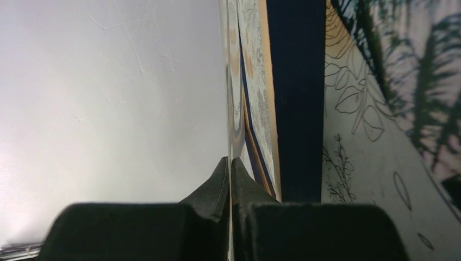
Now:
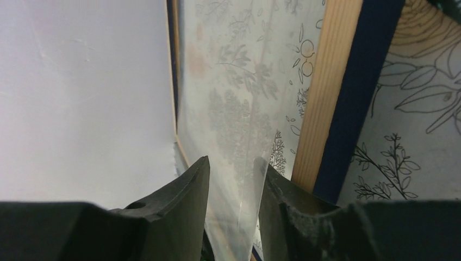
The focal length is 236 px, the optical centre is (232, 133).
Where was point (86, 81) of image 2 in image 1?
[172, 87]
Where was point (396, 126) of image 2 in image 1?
[338, 127]
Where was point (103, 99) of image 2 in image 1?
[186, 101]
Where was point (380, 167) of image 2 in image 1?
[336, 167]
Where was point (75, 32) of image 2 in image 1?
[162, 49]
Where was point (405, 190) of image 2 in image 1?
[349, 190]
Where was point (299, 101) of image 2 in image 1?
hidden
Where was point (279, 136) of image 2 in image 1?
moved
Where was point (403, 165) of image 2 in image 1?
[345, 166]
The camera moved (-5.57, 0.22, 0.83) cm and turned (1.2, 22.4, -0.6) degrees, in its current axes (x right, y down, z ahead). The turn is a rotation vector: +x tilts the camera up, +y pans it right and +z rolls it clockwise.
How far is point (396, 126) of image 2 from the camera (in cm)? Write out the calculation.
Same point in image 1: (338, 127)
Lens distortion: small
With the camera's turn undone = (338, 127) rotated by (-1.2, -22.4, 0.6) degrees = (239, 133)
Shift in x = 239 − 396 = -157 px
Pixels from centre = 239 − 232 = 7 px
Depth = (focal length × move right − pixels from centre × move ahead) / shift = (236 × (-5.57) − 7 × 0.83) / (-157) = (-1314.52 − 5.81) / (-157) = -1320.33 / (-157) = 8.4 cm
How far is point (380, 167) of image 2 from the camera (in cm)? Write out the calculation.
Same point in image 1: (336, 167)
Lens distortion: small
With the camera's turn undone = (336, 167) rotated by (-1.2, -22.4, 0.6) degrees = (237, 170)
Shift in x = 237 − 380 = -143 px
Pixels from centre = 237 − 232 = 5 px
Depth = (focal length × move right − pixels from centre × move ahead) / shift = (236 × (-5.57) − 5 × 0.83) / (-143) = (-1314.52 − 4.15) / (-143) = -1318.67 / (-143) = 9.2 cm
